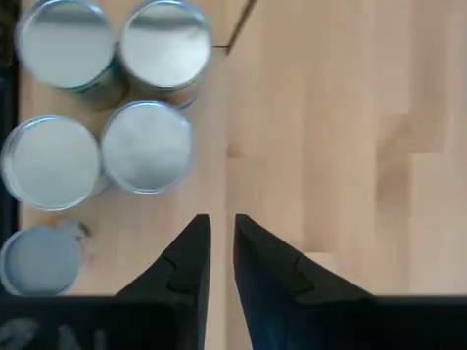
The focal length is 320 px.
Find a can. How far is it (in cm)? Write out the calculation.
Location: (164, 46)
Edges: (121, 39), (207, 60)
Apparent size = √((207 − 121)² + (60 − 39)²) = 89 px
True size ≈ 6.5 cm
Depth = focal length × true size / apparent size = 320 × 6.5 / 89 = 23.4 cm
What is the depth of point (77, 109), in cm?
32.7
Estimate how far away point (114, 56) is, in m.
0.231
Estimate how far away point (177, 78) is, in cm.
23.6
